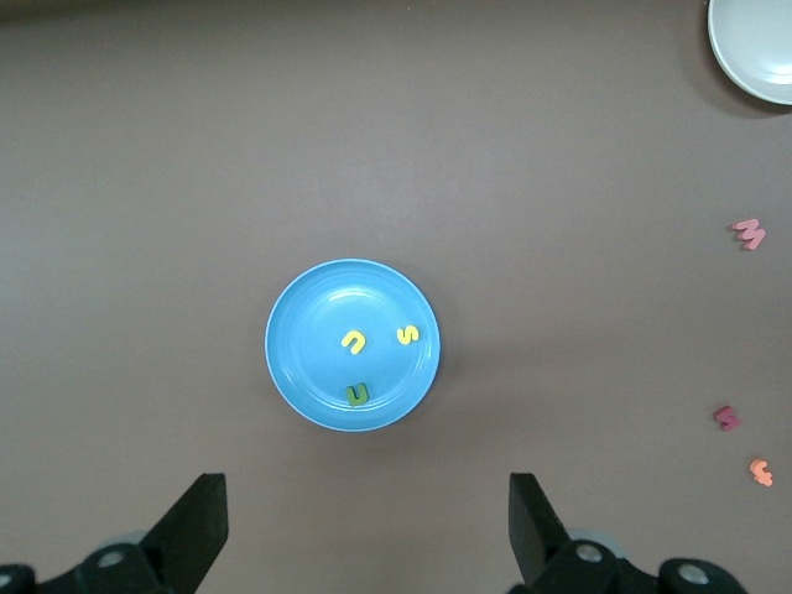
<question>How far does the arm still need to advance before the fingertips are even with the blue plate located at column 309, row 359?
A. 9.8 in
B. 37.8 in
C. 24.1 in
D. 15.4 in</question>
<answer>D.</answer>
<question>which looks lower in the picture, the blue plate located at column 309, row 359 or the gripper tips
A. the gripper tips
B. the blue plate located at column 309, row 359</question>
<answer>A.</answer>
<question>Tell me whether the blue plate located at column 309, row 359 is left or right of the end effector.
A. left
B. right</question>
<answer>A.</answer>
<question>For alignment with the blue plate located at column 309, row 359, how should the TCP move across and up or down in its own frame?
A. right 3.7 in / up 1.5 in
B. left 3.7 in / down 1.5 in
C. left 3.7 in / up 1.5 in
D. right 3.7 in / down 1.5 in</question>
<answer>B.</answer>
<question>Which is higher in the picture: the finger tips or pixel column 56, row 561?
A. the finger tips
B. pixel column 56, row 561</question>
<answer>A.</answer>
